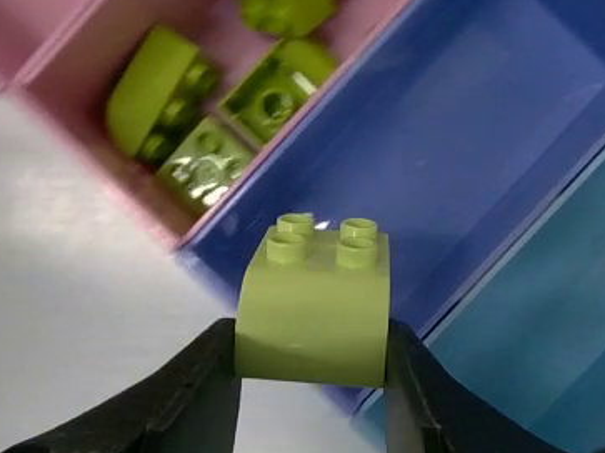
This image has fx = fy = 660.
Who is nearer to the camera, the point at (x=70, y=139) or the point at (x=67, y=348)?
The point at (x=70, y=139)
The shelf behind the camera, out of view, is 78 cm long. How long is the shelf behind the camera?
The shelf behind the camera is 78 cm long.
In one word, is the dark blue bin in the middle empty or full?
Empty
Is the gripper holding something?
Yes, it is.
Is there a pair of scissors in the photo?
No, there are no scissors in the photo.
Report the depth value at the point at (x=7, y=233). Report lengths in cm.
Roughly 28.5 cm
